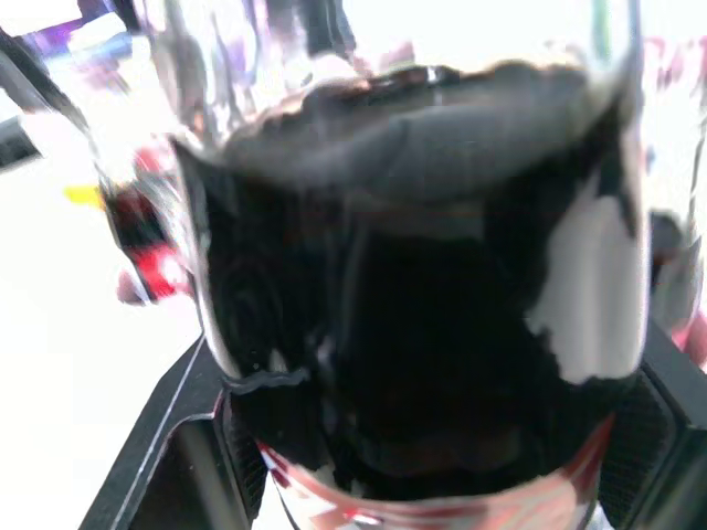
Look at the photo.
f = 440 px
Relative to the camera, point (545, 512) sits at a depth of 6.4 centimeters.
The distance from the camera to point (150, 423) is 6.0 centimeters.
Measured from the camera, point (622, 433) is 6.3 centimeters away.
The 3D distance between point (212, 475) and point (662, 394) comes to 6.5 centimeters.
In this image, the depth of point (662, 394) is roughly 6.0 centimeters.
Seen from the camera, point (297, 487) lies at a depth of 6.4 centimeters.
